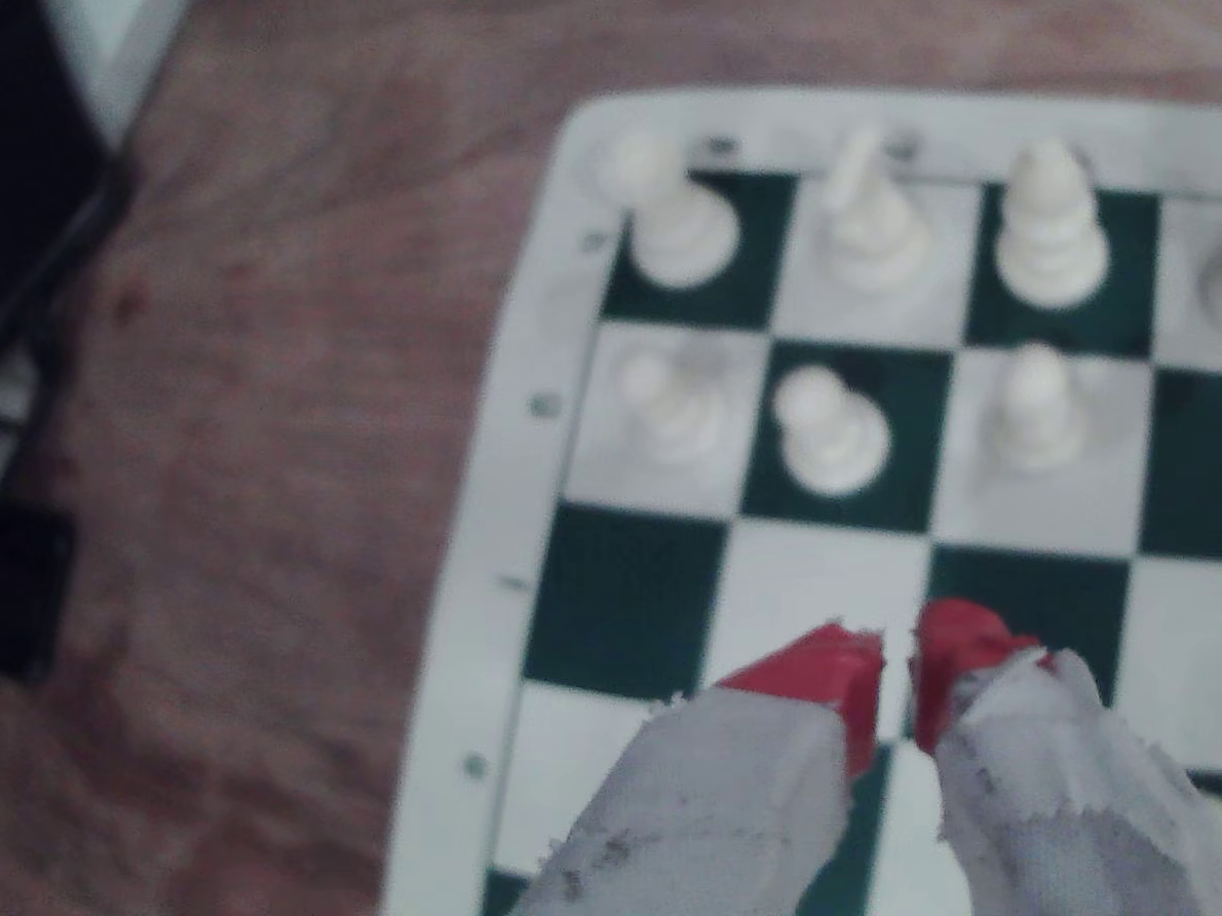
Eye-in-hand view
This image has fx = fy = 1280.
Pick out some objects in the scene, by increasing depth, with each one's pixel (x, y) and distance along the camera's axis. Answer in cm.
white chess piece: [1037, 420], 21.6 cm
white chess piece: [1052, 252], 22.9 cm
white chess piece: [836, 442], 23.0 cm
white chess piece: [677, 418], 23.7 cm
white chess piece: [876, 237], 24.5 cm
white chess piece: [684, 232], 25.3 cm

